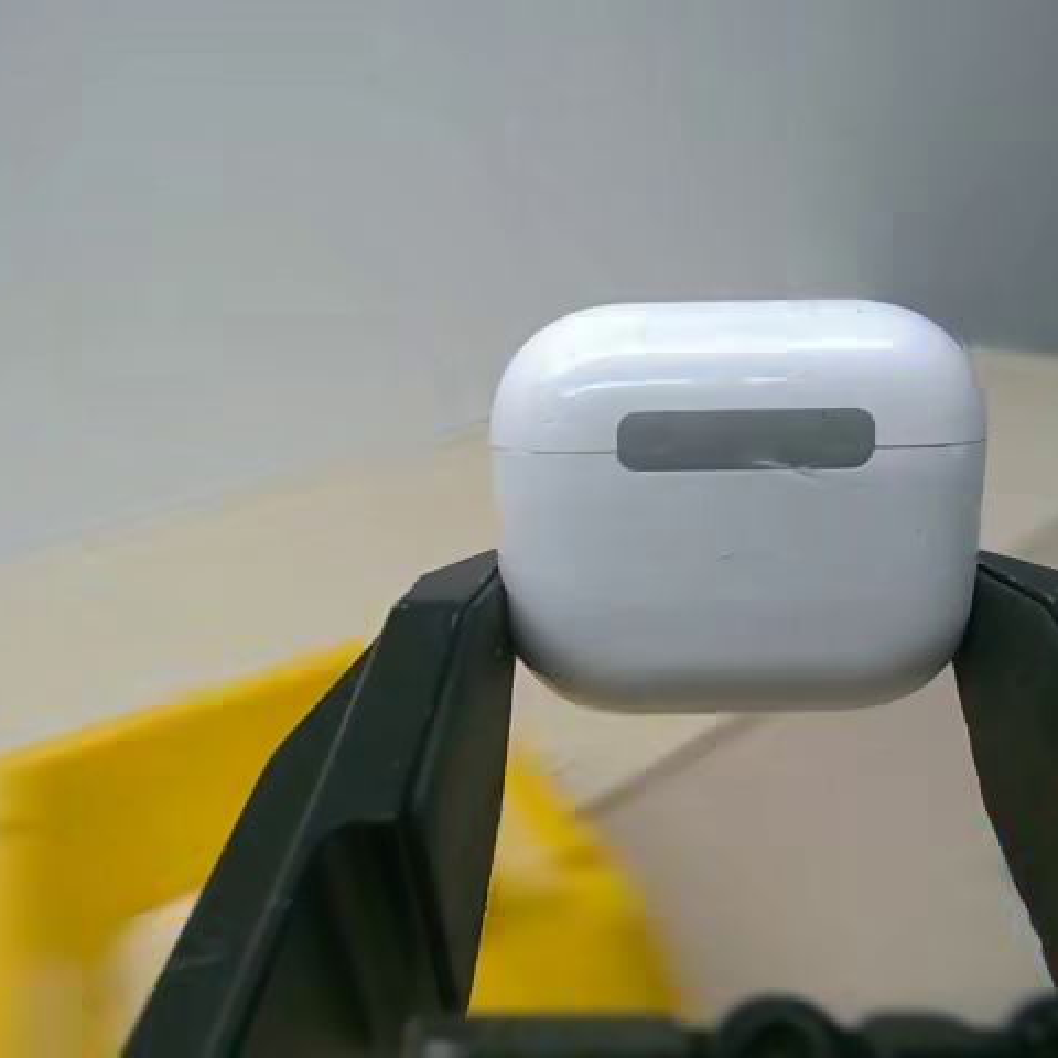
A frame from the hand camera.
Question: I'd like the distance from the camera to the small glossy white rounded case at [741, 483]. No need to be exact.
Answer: 8 cm.

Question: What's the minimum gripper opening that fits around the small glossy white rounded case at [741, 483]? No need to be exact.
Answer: 5 cm.

